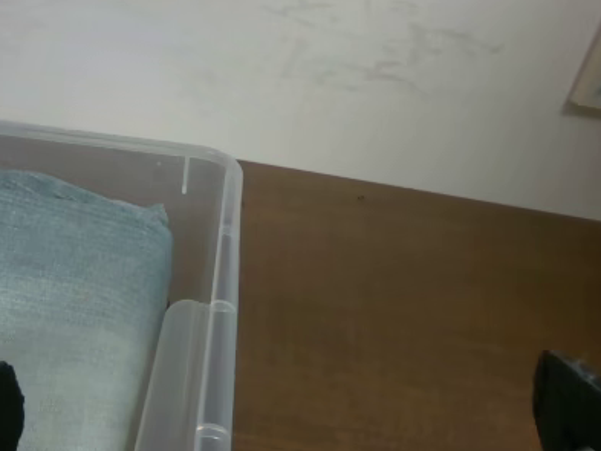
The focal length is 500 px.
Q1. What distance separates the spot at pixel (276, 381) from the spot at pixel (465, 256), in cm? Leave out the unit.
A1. 28.6

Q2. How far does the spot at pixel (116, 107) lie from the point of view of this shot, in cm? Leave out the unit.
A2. 60.0

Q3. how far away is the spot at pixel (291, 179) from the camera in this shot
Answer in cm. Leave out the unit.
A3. 61.5

